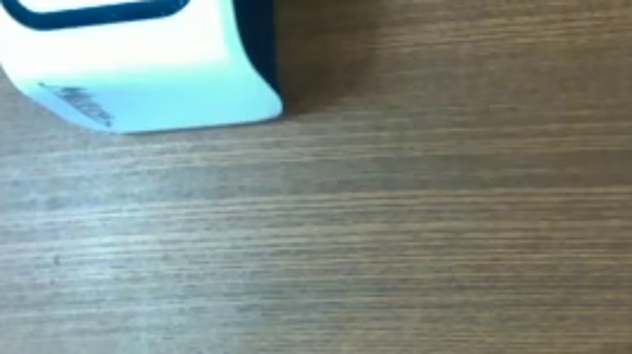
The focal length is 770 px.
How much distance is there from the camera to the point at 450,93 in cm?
30.0

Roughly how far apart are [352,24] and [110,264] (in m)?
0.140

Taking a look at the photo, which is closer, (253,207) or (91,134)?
(253,207)

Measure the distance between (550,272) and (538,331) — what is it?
0.89 inches

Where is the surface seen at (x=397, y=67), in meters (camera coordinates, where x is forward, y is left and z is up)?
(0.308, -0.033, 0.043)

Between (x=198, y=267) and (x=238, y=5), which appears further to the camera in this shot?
(x=198, y=267)

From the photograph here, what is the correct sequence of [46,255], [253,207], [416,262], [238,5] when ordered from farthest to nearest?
[46,255]
[253,207]
[416,262]
[238,5]

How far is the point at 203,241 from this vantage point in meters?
0.326

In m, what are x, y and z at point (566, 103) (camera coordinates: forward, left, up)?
(0.283, -0.095, 0.028)

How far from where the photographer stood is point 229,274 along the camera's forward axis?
0.321 m

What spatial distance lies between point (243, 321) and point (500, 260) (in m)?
0.105

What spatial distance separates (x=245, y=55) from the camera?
274mm

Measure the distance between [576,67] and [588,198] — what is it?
0.166 ft

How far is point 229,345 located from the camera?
0.316m

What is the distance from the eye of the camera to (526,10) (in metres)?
0.294

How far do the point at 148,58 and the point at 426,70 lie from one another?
0.102 metres

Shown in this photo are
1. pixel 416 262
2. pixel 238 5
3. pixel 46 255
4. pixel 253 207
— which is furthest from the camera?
pixel 46 255

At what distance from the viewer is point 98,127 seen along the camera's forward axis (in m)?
0.334

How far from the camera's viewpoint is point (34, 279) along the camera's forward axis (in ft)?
1.148

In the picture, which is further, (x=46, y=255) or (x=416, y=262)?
(x=46, y=255)

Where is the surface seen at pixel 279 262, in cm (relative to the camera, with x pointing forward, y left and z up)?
(31.4, 1.3, -3.4)

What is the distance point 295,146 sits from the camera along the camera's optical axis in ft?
1.045

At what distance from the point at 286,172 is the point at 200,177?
0.037m
